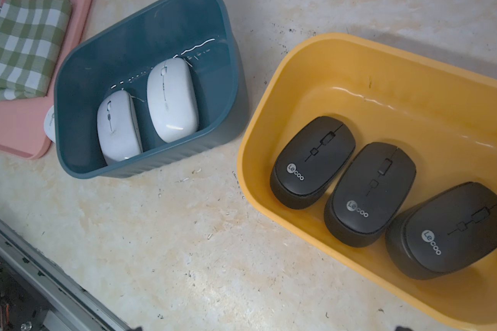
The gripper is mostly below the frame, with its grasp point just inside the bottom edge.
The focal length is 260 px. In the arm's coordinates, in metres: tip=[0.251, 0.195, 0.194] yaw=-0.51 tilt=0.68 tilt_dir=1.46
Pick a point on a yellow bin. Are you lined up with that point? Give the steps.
Yellow bin: at (478, 129)
Going straight down, the gripper lands at: (324, 264)
Gap right in the image ≈ 0.139 m
Gap up in the image ≈ 0.116 m
Image right, in the arm's axes = (cos(yaw), sin(yaw)) = (cos(-0.51), sin(-0.51)) = (0.873, -0.488)
Image up, in the arm's axes = (-sin(yaw), cos(yaw)) = (0.488, 0.873)
Move = gap right × image right + gap up × image up = 0.139 × (0.873, -0.488) + 0.116 × (0.488, 0.873) = (0.178, 0.033) m
Goal = tip + move = (0.251, 0.195) + (0.178, 0.033) = (0.429, 0.228) m
Length of the move = √(0.178² + 0.033²) = 0.181 m
Lined up (within 0.02 m)? 0.181 ≥ 0.02, so no
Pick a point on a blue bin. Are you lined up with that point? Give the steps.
Blue bin: at (183, 27)
Going straight down, the gripper lands at: (324, 264)
Gap right in the image ≈ -0.158 m
Gap up in the image ≈ 0.260 m
Image right, in the arm's axes = (cos(yaw), sin(yaw)) = (cos(-0.51), sin(-0.51)) = (0.873, -0.488)
Image up, in the arm's axes = (-sin(yaw), cos(yaw)) = (0.488, 0.873)
Move = gap right × image right + gap up × image up = -0.158 × (0.873, -0.488) + 0.260 × (0.488, 0.873) = (-0.011, 0.304) m
Goal = tip + move = (0.251, 0.195) + (-0.011, 0.304) = (0.240, 0.499) m
Length of the move = √((-0.011)² + 0.304²) = 0.304 m
Lined up (within 0.02 m)? 0.304 ≥ 0.02, so no
